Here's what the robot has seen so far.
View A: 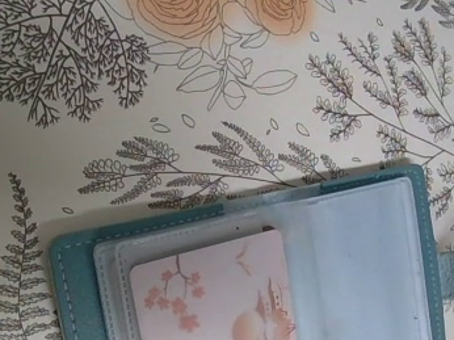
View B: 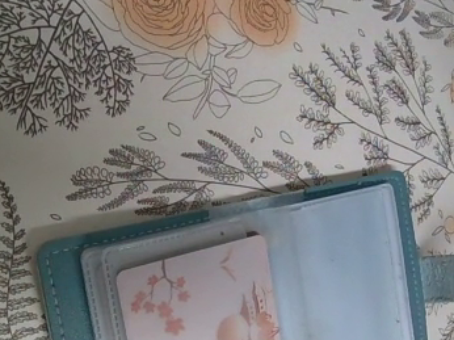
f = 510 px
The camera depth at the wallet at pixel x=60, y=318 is 14.3 centimetres.
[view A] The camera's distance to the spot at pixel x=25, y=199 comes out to 14.2 centimetres.
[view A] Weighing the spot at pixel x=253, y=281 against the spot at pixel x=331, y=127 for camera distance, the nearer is the spot at pixel x=253, y=281.
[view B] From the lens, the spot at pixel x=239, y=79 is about 19.0 centimetres away.
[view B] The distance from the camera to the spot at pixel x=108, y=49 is 16.5 centimetres.
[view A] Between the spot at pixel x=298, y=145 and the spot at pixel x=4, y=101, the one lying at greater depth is the spot at pixel x=298, y=145.
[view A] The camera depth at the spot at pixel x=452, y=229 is 23.6 centimetres.
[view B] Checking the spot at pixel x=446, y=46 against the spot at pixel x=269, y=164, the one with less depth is the spot at pixel x=269, y=164.
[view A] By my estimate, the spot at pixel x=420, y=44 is 23.3 centimetres from the camera.
